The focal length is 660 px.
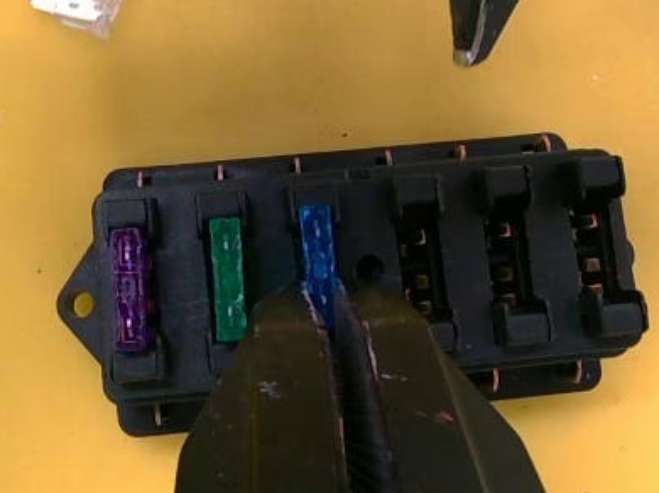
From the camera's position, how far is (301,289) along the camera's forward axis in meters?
0.106

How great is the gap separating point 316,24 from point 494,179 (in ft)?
0.173

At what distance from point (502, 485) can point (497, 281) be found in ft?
0.213

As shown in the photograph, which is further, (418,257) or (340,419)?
(418,257)

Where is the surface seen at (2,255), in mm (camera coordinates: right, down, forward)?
(-64, 2, 124)

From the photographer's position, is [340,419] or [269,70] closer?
[340,419]

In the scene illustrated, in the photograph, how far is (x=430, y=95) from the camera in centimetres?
14.2

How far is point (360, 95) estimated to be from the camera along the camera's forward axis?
140mm

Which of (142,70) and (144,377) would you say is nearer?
(144,377)

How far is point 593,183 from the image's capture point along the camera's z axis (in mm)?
121

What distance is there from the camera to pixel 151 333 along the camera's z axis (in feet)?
0.357

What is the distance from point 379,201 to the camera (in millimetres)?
119

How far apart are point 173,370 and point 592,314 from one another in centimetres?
7.3

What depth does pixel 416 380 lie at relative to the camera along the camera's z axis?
0.229 feet

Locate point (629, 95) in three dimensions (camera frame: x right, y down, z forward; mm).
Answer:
(64, -33, 148)

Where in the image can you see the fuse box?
(357, 272)

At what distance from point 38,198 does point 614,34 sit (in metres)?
0.128

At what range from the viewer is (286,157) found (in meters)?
0.129
